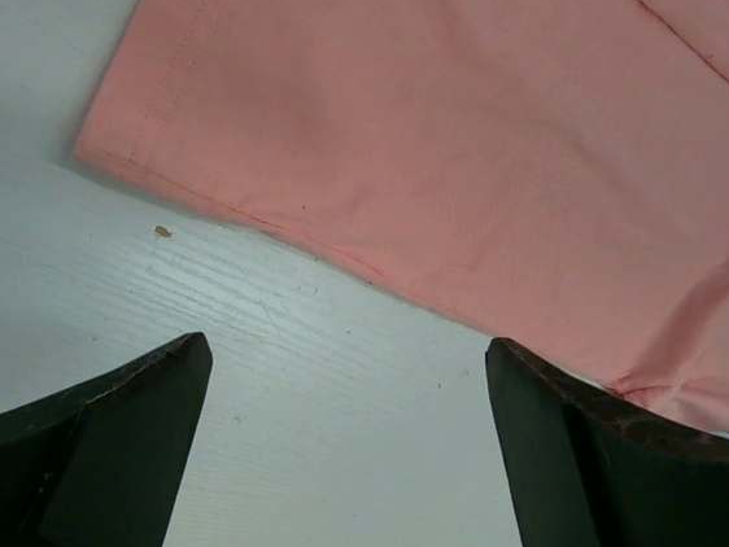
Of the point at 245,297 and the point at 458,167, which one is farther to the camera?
the point at 458,167

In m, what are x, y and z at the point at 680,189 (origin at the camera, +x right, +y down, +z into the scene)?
(0.218, -0.058, 0.350)

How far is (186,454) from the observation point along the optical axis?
0.441ft

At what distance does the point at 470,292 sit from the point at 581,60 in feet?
0.457

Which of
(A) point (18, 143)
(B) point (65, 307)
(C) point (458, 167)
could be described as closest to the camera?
(A) point (18, 143)

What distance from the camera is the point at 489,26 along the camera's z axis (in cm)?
24.5

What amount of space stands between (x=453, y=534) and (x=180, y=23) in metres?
0.371

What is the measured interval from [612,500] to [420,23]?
0.214m

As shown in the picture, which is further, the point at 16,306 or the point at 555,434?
the point at 16,306

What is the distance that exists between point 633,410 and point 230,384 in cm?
20.0

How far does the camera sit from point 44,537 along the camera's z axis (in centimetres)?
7.5

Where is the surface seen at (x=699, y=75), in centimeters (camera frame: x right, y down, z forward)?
(21.1, -12.4, 32.1)

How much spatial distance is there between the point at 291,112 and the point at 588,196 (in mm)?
195

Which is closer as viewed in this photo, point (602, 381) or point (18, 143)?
point (18, 143)

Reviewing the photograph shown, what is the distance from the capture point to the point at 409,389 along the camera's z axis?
0.305 m

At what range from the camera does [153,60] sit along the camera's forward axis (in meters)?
0.188

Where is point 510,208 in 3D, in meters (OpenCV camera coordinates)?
(0.082, -0.037, 0.289)

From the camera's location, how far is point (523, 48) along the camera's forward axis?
0.843ft

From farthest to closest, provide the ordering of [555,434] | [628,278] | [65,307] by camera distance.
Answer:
[628,278], [65,307], [555,434]

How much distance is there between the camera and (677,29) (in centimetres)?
29.8

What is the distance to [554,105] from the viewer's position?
0.278 m

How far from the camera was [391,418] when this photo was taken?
12.08 inches

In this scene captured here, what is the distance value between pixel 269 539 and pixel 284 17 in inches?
10.97
